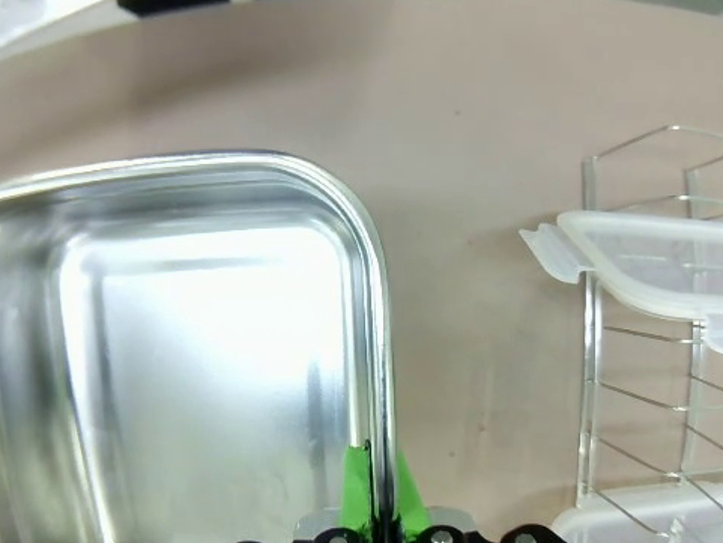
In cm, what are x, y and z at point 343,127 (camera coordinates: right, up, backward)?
(-1.1, 9.5, -34.8)

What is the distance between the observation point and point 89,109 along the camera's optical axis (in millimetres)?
349

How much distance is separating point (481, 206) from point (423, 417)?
0.143 metres

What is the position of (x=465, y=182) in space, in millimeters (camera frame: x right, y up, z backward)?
(67, 58, -347)

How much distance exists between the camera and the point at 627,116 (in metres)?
0.347

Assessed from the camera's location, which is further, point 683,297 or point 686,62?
point 686,62

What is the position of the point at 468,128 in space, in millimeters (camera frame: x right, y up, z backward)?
(71, 95, -348)

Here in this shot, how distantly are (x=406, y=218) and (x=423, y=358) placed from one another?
9.0 centimetres

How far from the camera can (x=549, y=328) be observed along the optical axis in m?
0.346

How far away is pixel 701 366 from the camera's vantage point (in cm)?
34.3

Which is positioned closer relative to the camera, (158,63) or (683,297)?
(683,297)

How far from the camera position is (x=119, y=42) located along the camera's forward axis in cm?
34.9

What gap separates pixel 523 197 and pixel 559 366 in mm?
115

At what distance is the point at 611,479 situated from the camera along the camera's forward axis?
34.3 centimetres

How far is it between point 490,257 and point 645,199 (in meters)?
0.124

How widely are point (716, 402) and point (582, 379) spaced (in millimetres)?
121

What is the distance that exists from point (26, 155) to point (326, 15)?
24.3 cm

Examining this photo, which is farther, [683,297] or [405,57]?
[405,57]

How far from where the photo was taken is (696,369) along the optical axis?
0.343m

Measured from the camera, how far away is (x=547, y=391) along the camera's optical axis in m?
0.345

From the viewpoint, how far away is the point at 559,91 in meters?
0.348
